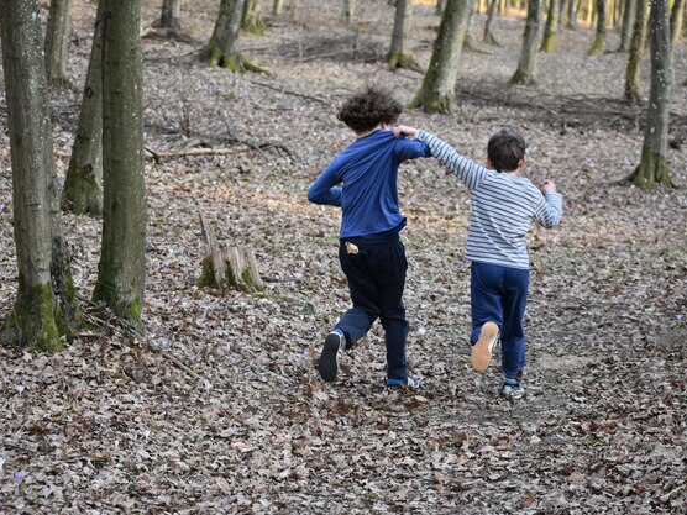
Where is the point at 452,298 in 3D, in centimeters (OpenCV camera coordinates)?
(128, 48, 1047)

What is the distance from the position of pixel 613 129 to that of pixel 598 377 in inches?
647

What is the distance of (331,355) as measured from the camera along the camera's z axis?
23.2ft

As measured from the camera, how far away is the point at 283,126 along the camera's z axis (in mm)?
18869

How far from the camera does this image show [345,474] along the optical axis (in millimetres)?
5981

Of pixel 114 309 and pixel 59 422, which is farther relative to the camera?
pixel 114 309

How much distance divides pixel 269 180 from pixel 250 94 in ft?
22.2

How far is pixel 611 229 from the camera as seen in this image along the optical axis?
14.5 m

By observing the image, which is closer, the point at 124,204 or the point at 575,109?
the point at 124,204

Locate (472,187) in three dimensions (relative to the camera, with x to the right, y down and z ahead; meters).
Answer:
(1.01, -0.55, 6.98)

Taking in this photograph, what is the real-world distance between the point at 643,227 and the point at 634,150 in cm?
670

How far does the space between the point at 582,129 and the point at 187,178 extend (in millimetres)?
11910

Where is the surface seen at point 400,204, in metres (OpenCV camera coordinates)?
(0.97, -0.89, 15.06)

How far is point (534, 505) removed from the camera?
532 centimetres

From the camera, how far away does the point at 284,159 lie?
16366 mm

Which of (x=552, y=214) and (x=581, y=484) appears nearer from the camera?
(x=581, y=484)

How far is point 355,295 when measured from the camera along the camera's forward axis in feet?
23.7

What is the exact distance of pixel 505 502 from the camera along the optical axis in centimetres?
547

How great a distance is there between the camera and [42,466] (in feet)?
17.6

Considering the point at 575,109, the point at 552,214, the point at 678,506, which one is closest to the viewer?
the point at 678,506

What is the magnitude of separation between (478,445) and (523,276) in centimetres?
142

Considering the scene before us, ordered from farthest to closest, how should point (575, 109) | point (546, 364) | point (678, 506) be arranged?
point (575, 109), point (546, 364), point (678, 506)

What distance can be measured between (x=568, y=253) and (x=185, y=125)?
25.1ft
